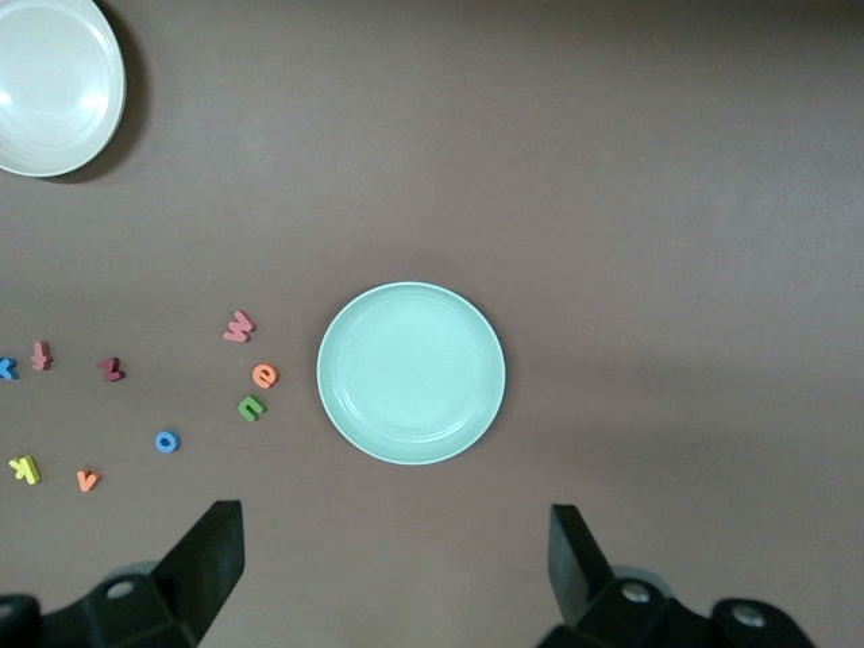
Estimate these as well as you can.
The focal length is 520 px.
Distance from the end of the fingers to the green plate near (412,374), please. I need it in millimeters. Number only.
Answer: 407
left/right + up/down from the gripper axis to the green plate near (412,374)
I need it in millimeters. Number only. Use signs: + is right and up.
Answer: -10, -40
